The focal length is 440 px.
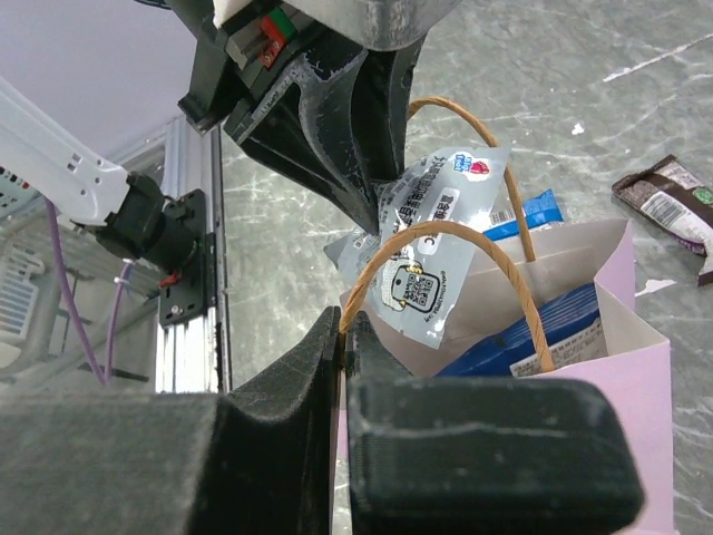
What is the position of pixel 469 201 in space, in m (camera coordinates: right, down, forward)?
(0.042, -0.025, 0.175)

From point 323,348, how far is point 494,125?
0.44 metres

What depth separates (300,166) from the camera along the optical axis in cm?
18.9

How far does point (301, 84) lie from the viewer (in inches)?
4.68

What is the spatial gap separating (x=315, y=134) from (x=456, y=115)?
412 millimetres

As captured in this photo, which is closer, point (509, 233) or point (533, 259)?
point (533, 259)

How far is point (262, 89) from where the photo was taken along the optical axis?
0.447 feet

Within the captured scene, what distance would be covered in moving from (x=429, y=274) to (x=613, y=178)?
32.6cm

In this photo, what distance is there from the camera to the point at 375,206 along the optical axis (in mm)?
201

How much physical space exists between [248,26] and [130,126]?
76.4 cm

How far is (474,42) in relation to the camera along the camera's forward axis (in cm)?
55.1

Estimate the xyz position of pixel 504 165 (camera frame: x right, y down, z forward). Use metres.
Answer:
(0.058, -0.041, 0.181)

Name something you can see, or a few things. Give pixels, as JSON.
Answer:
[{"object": "handle", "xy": [448, 229]}]

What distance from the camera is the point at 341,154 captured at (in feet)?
0.54

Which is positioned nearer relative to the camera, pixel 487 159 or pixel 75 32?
pixel 487 159

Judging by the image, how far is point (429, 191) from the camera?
0.600 feet

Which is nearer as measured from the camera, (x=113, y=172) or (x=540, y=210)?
(x=540, y=210)

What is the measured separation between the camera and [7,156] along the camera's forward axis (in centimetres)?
38.2
